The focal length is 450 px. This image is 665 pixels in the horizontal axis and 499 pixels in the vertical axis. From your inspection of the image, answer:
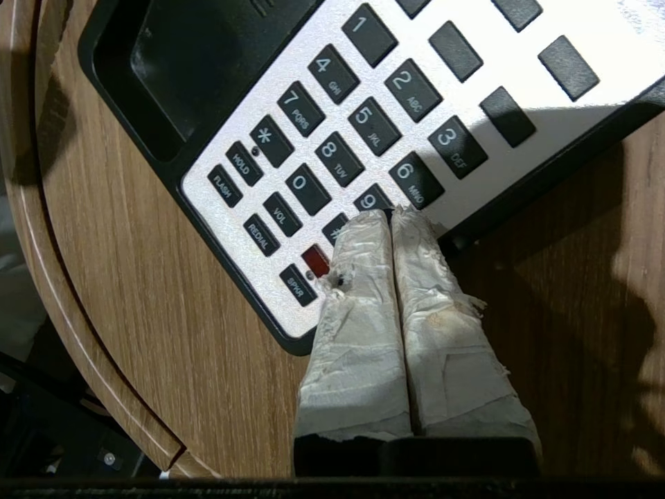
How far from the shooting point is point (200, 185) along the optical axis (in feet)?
0.526

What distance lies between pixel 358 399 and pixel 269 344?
0.422 ft

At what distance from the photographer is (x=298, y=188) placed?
0.143 metres

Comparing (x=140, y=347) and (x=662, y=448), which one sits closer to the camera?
(x=662, y=448)

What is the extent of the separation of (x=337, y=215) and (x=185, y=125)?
0.073 m

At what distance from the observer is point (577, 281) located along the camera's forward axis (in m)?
0.152

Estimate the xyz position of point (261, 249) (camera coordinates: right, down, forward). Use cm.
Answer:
(-2.5, 0.0, 15.6)

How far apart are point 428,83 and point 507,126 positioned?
2.4 cm

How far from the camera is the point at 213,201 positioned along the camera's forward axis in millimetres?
160

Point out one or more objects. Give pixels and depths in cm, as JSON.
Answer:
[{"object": "keys", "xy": [339, 160], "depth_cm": 13.4}, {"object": "red button", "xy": [315, 260], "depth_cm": 14.7}]

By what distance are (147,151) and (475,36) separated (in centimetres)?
11.9

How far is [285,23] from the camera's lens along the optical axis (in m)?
0.131

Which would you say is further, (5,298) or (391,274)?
(5,298)

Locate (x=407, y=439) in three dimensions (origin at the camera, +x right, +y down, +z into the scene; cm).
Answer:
(1.1, 2.8, 6.5)

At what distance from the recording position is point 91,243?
0.728 feet

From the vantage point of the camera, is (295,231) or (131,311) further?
(131,311)

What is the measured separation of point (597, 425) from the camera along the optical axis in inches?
6.30

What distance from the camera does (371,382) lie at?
0.246ft
